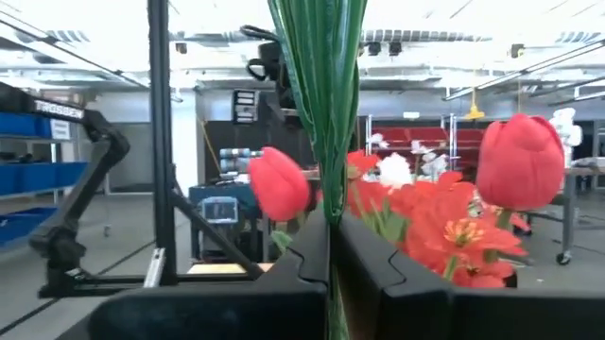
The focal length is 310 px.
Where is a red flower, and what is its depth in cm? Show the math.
Position in the image: (278, 180)
Opposite edges: (255, 194), (302, 170)
Size in the image = sqrt((302 - 255)^2 + (194 - 170)^2) = 53 px
Actual size: about 3.2 cm
Depth = focal length * actual size / size in the image = 310 * 3.2 / 53 = 18.7 cm
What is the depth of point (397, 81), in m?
4.762
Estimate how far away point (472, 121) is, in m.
4.582
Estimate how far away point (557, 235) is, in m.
3.900
